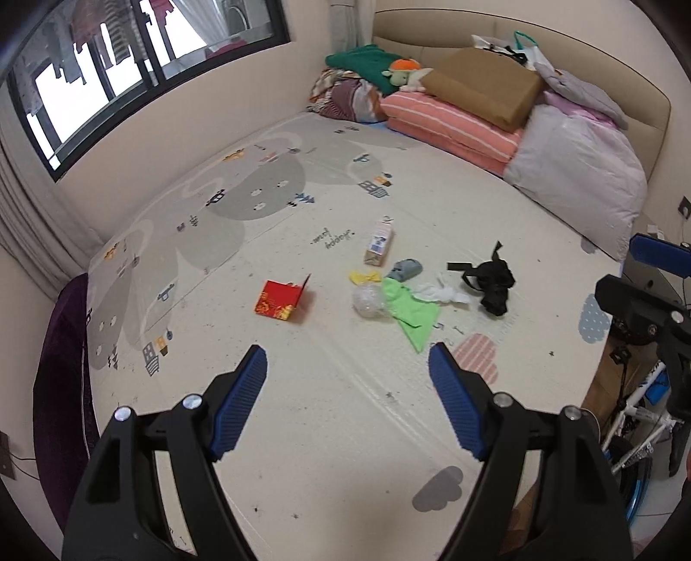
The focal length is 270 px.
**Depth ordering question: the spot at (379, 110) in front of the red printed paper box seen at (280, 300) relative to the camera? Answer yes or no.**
No

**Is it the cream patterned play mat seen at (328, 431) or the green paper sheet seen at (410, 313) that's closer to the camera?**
cream patterned play mat

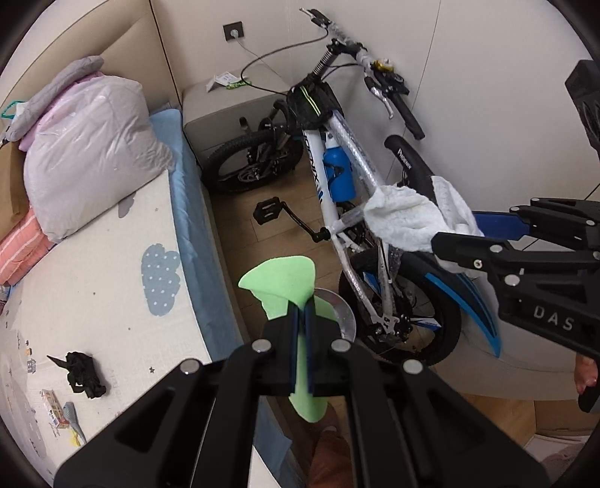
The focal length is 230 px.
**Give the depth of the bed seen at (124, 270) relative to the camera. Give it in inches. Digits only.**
15.6

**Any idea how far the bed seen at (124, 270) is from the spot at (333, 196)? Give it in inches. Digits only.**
21.8

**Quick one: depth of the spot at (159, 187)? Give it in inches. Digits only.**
19.4

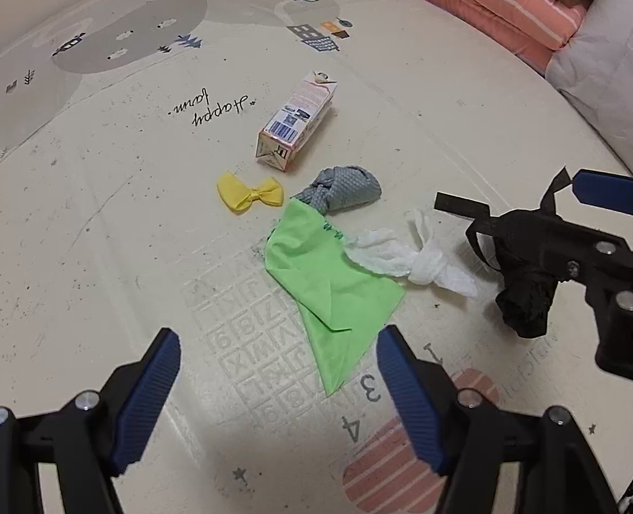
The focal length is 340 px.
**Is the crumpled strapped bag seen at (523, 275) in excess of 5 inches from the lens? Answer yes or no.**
Yes

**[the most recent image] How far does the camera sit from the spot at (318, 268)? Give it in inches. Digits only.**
11.9

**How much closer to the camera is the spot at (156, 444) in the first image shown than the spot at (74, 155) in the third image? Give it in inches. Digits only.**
11.4

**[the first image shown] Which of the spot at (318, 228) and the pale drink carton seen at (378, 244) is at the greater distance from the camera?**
spot at (318, 228)

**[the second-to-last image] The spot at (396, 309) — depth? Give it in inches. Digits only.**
21.0

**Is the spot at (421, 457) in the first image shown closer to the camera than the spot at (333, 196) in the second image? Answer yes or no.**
Yes

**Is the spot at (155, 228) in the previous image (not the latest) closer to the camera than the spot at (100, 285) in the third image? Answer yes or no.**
No

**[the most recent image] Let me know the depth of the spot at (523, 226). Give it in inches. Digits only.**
10.4

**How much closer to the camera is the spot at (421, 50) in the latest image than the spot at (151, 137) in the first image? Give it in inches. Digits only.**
17.3

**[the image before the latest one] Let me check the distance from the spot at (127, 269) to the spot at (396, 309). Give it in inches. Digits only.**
25.4

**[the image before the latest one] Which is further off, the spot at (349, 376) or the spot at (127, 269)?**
spot at (127, 269)

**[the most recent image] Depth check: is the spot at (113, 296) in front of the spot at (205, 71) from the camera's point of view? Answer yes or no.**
Yes

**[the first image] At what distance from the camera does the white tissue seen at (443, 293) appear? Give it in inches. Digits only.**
20.8

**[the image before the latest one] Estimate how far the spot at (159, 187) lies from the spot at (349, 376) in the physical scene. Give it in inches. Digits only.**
23.7

